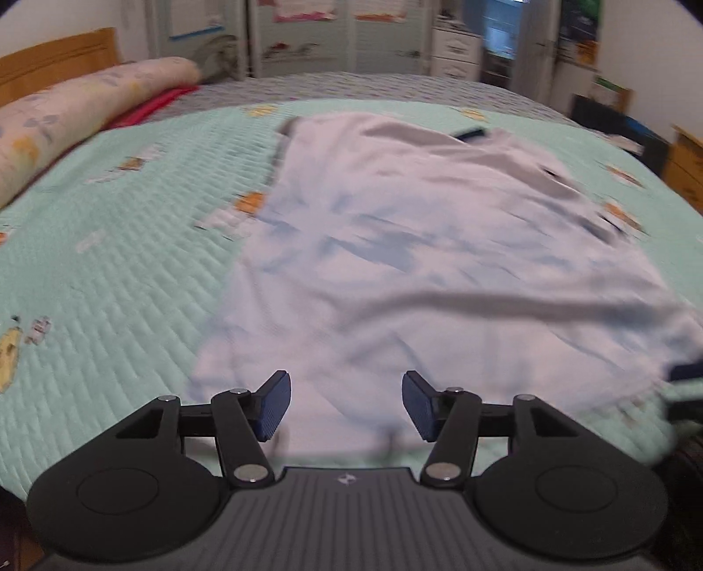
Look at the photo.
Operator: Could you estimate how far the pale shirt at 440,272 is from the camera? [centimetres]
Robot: around 27.6 cm
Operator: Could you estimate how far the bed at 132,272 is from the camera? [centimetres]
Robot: around 28.4 cm
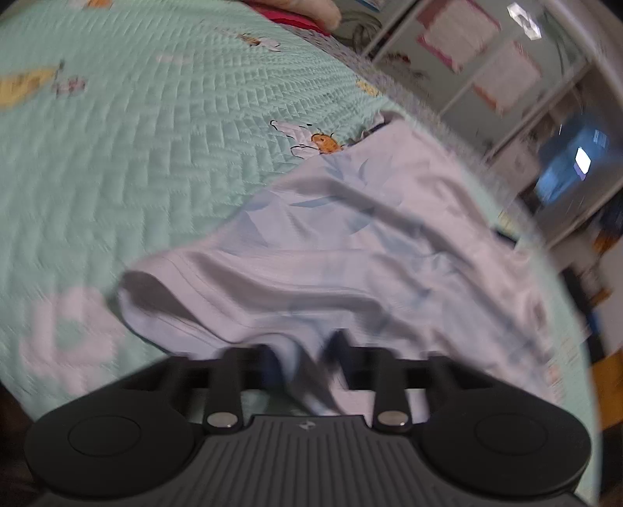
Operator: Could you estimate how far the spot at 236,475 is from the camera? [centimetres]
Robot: around 4.2 cm
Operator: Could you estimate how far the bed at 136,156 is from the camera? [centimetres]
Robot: around 16.5 cm
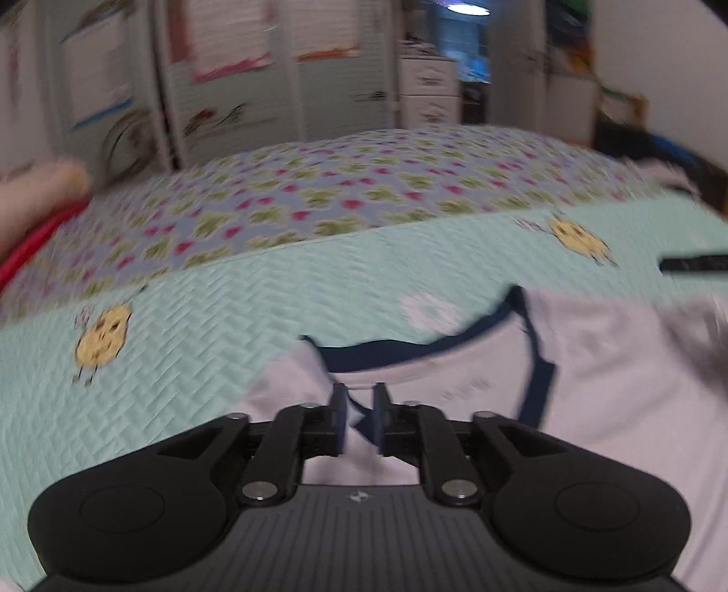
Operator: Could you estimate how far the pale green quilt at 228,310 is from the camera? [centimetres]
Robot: around 30.7 cm
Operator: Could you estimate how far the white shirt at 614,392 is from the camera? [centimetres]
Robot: around 19.2 cm
